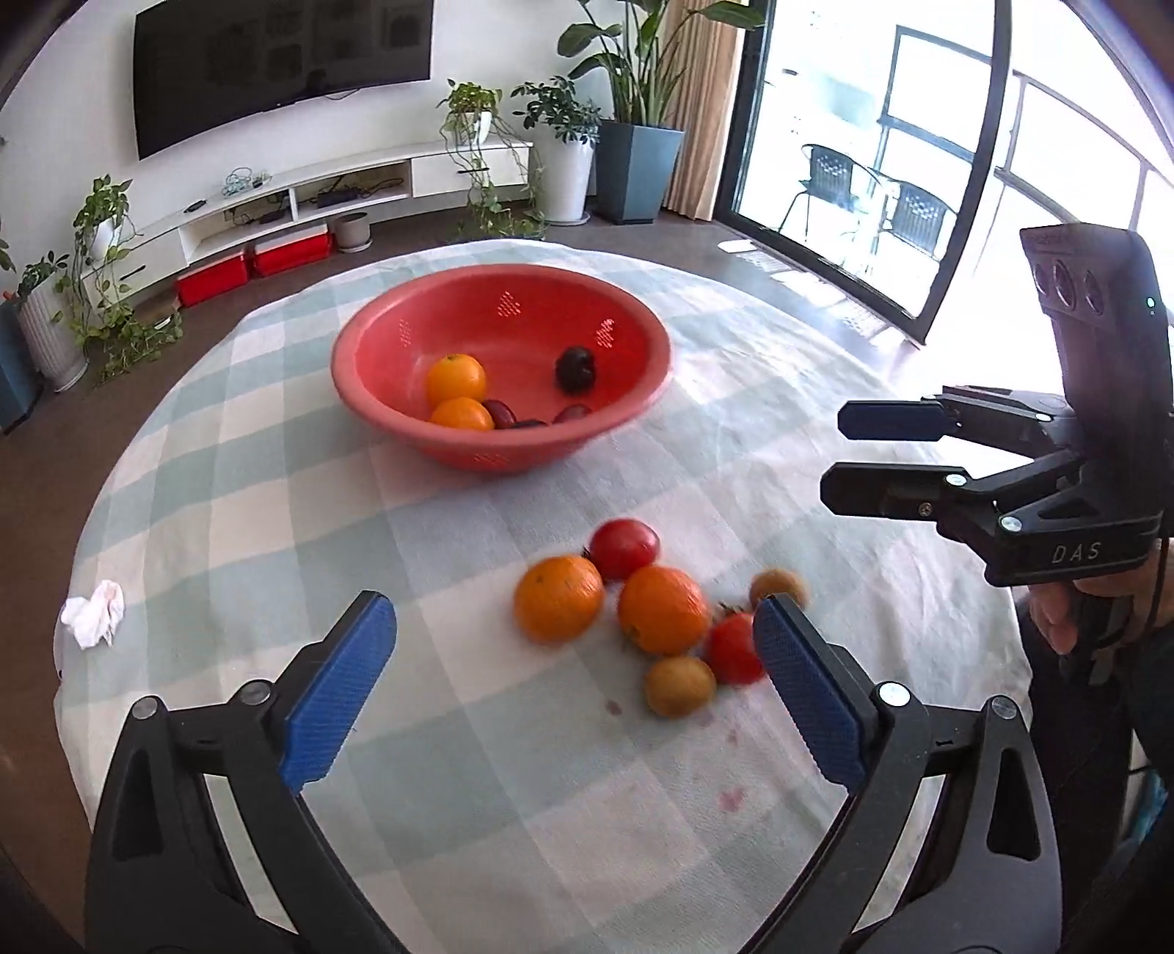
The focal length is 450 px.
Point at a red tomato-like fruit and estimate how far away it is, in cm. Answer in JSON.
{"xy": [731, 657], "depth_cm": 16.4}
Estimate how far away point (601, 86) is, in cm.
174.2
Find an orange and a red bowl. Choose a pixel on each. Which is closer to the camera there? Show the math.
Orange: pixel (560, 591), depth ≈ 17.0 cm
Red bowl: pixel (511, 316), depth ≈ 32.5 cm
Depths: 17.0 < 32.5
Answer: orange
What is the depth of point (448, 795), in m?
0.135
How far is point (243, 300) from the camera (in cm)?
136.6
